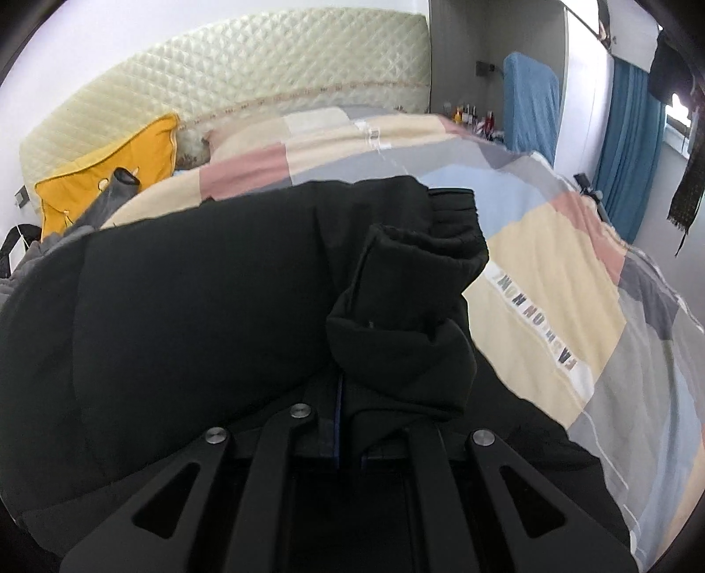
Say the depth of the spot at pixel 573,206. Report lengths in cm. Round it. Digits only.
37
From where this photo was taken, how far away is the spot at pixel 327,118? Report lengths in cm. Round it. Digits only.
61
What's the distance from my viewpoint to the spot at pixel 483,310? Report lengths in cm. Round it. Digits only.
25
please estimate depth for the spot at pixel 269,129
Report lengths in cm. Round it. Digits only.
59
